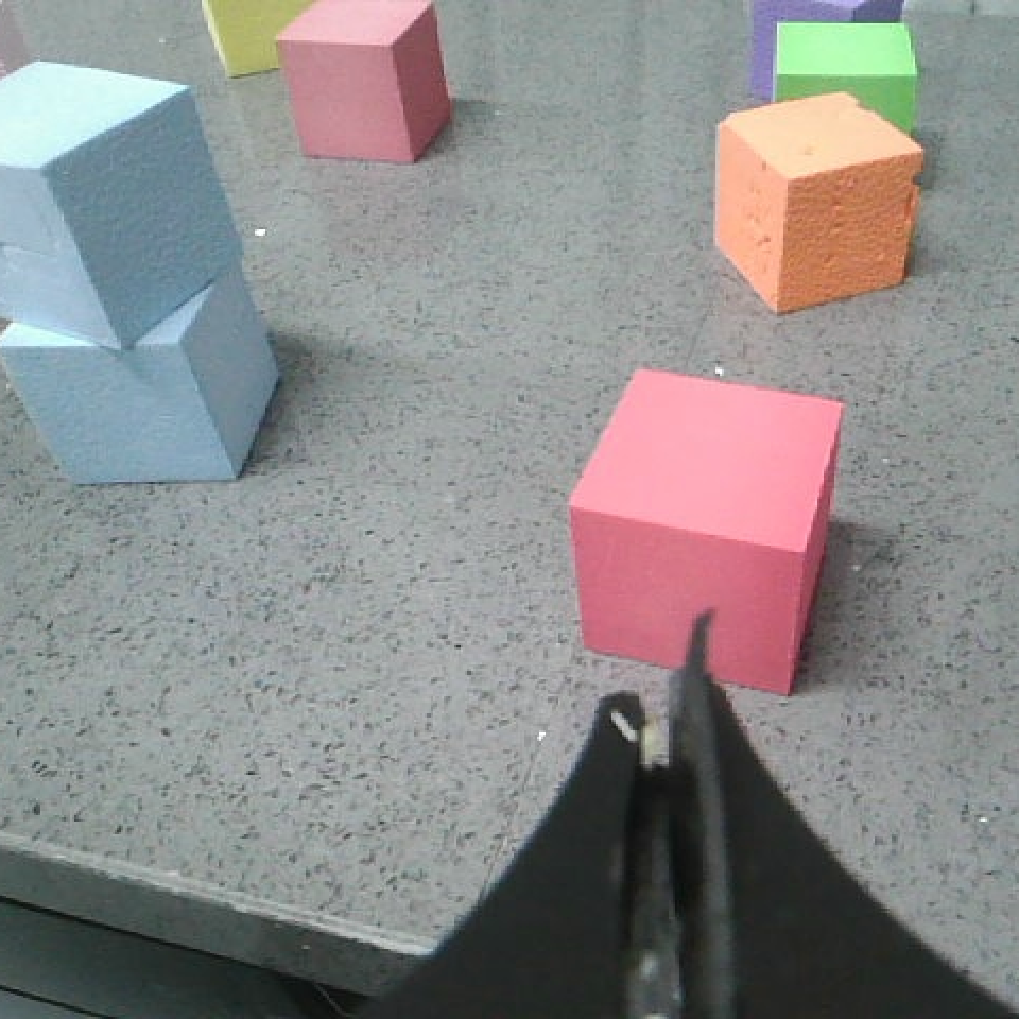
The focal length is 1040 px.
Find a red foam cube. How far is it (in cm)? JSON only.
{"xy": [701, 499], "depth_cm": 26.6}
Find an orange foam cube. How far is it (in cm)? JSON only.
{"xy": [818, 196], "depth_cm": 39.9}
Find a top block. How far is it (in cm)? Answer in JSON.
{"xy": [102, 217], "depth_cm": 30.4}
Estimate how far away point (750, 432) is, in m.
0.285
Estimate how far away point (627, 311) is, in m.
0.435
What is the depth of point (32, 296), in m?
0.321
